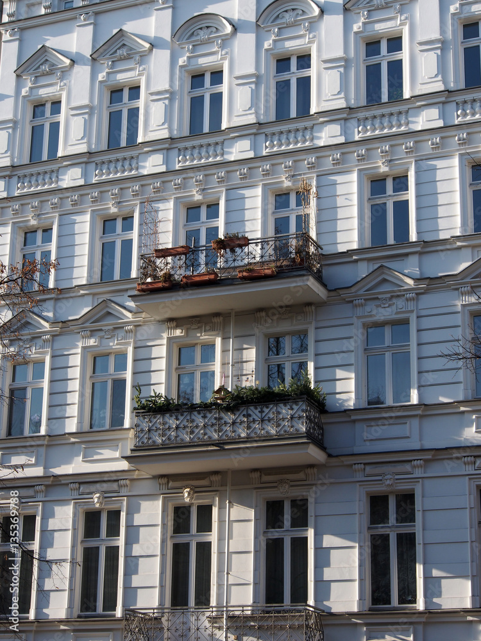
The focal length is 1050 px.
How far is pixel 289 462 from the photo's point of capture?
21.3 meters

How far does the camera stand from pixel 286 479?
21578 mm

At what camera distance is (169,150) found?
83.3 ft

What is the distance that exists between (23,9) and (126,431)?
1281cm

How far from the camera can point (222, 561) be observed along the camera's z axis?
21438mm

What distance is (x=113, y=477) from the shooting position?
908 inches

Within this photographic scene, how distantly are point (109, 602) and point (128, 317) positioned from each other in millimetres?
6358

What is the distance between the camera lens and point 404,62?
23953mm

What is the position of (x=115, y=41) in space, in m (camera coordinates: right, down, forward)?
(-3.23, -7.20, 27.00)

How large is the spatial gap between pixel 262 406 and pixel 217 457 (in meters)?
1.40

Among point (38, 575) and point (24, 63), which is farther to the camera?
point (24, 63)

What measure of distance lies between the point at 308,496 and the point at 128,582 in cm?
427

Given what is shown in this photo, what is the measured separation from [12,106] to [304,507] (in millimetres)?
13508

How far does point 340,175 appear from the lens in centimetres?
2350

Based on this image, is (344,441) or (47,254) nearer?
(344,441)

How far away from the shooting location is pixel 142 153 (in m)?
25.6

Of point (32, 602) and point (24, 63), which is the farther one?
point (24, 63)

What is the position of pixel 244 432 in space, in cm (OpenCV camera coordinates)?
(8, 226, 2117)

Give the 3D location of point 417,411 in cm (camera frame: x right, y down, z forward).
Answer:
(355, 183, 2100)

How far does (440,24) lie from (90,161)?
909 centimetres

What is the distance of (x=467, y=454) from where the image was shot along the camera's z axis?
20344 millimetres
